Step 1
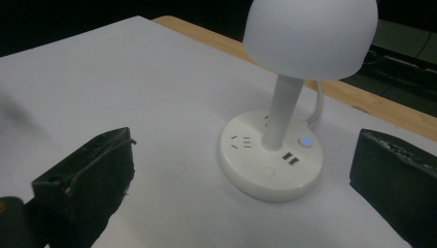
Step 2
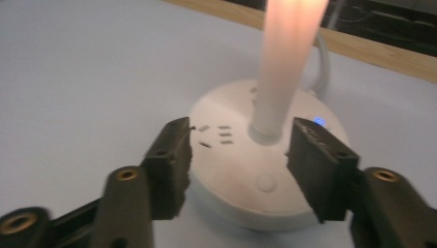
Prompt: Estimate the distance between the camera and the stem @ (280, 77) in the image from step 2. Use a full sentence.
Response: The distance between the lens and the stem @ (280, 77) in the image from step 2 is 11.1 cm.

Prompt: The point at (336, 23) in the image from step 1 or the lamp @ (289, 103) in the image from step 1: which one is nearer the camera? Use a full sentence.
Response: Between the point at (336, 23) in the image from step 1 and the lamp @ (289, 103) in the image from step 1, the lens is nearest to the point at (336, 23) in the image from step 1.

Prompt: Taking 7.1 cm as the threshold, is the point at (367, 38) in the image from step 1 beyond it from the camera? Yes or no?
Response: yes

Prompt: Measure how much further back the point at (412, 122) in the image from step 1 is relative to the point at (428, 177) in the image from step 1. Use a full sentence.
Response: Compared with the point at (428, 177) in the image from step 1, the point at (412, 122) in the image from step 1 is farther from the lens by 30.9 cm.

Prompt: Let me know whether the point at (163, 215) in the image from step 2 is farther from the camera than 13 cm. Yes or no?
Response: no

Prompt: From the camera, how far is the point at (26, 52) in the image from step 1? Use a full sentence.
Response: The distance between the lens and the point at (26, 52) in the image from step 1 is 41.7 cm.

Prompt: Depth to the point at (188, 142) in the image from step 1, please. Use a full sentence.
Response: From the look of it, the point at (188, 142) in the image from step 1 is 28.6 cm from the camera.

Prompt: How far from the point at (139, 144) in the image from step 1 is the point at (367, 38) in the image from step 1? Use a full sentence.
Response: Between the point at (367, 38) in the image from step 1 and the point at (139, 144) in the image from step 1, the distance is 25.0 cm.

